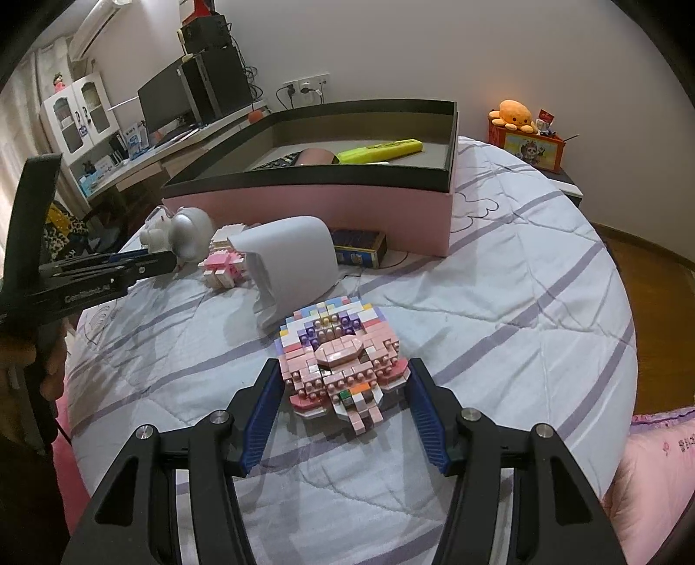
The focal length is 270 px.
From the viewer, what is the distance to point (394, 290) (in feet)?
0.481

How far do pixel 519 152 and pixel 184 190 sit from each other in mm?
1156

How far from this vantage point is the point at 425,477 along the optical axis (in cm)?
8.2

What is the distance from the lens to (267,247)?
12.5 cm

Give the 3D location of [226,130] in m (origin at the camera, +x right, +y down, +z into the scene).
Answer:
(-0.494, -0.708, 0.897)

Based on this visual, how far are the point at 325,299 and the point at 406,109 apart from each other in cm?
28.1

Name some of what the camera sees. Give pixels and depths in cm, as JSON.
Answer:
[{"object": "pink brick model", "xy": [343, 357], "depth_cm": 9.8}, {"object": "bed", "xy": [500, 278], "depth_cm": 13.6}]

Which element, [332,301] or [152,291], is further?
[152,291]

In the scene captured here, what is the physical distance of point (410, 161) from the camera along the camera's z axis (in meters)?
0.247

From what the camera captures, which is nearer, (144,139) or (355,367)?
(355,367)

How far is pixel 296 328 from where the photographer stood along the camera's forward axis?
0.114 m

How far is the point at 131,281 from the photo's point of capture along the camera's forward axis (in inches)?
5.72

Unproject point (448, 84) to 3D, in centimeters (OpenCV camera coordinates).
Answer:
(46.2, -93.0, 82.4)

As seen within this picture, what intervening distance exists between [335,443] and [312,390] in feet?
0.088

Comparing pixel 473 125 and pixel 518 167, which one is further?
pixel 473 125

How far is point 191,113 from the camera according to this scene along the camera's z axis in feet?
3.491

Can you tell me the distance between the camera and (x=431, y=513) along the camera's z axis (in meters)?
0.071

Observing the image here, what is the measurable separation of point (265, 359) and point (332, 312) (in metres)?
0.046
